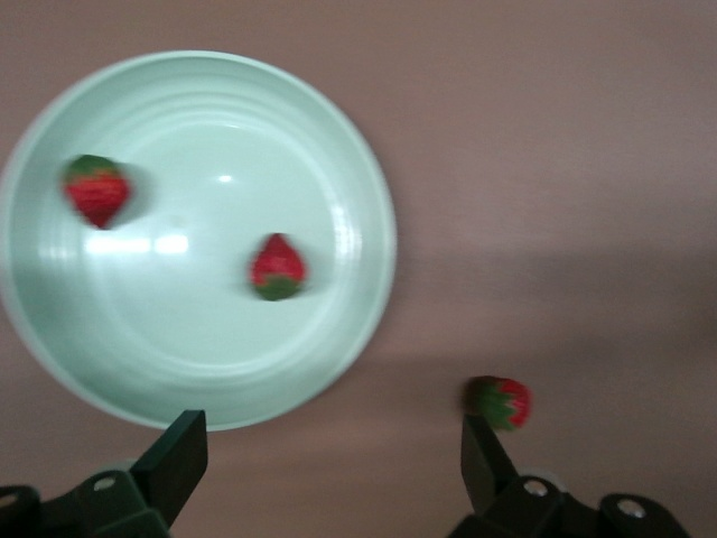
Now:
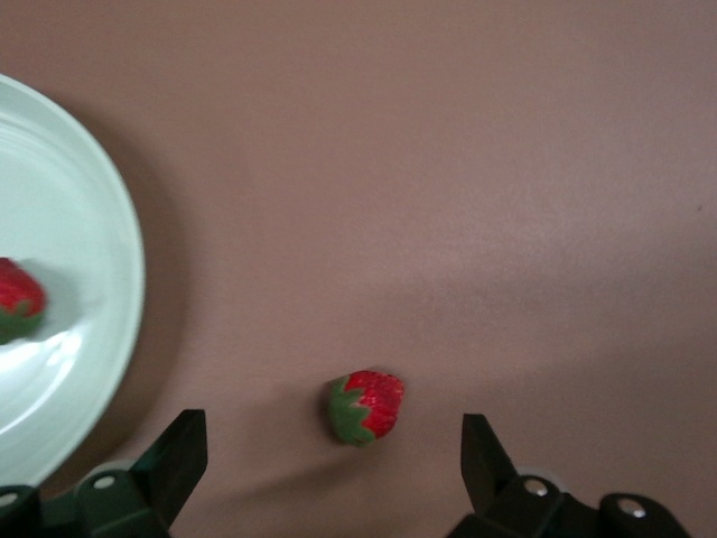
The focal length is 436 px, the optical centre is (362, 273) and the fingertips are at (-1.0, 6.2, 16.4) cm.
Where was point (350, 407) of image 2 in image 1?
[503, 405]
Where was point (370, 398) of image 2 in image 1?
[518, 403]
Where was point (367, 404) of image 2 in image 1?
[516, 406]
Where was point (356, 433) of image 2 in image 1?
[502, 423]
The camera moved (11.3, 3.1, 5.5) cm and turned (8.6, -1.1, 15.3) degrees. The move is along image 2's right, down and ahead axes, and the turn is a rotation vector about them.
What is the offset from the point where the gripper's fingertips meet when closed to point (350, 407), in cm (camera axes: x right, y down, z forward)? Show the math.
In image 1: (503, 405)
Lens distortion: small
With the camera's turn undone = (503, 405) rotated by (-8.6, 1.1, -15.3) degrees = (561, 434)
Shift in x = 561 − 350 = 211 px
Pixels from centre = 561 − 362 = 199 px
Depth = (focal length × move right − pixels from centre × move ahead) ÷ shift = (436 × 11.3 − 199 × 5.5) ÷ 211 = (4926.8 − 1094.5) ÷ 211 = 3832.3 ÷ 211 = 18.2 cm
Right of the camera = (x − centre x) × depth ÷ focal length = (350 − 362) × 18.2 ÷ 436 = -0.5 cm
Down from the camera = (y − centre y) × depth ÷ focal length = (407 − 273) × 18.2 ÷ 436 = 5.6 cm
Offset = (right, down, depth) − fingertips = (-0.5, 5.6, 18.2) − (-1.0, 6.2, 16.4) = (0.5, -0.6, 1.8) cm
Between the fingers? no
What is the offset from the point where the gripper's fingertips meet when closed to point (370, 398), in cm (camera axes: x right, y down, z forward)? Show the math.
In image 1: (518, 403)
Lens distortion: small
With the camera's turn undone = (518, 403) rotated by (-8.6, 1.1, -15.3) degrees = (575, 428)
Shift in x = 575 − 370 = 205 px
Pixels from centre = 575 − 362 = 213 px
Depth = (focal length × move right − pixels from centre × move ahead) ÷ shift = (436 × 11.3 − 213 × 5.5) ÷ 205 = (4926.8 − 1171.5) ÷ 205 = 3755.3 ÷ 205 = 18.3 cm
Right of the camera = (x − centre x) × depth ÷ focal length = (370 − 362) × 18.3 ÷ 436 = 0.3 cm
Down from the camera = (y − centre y) × depth ÷ focal length = (398 − 273) × 18.3 ÷ 436 = 5.2 cm
Offset = (right, down, depth) − fingertips = (0.3, 5.2, 18.3) − (-1.0, 6.2, 16.4) = (1.3, -1.0, 1.9) cm
Between the fingers? no
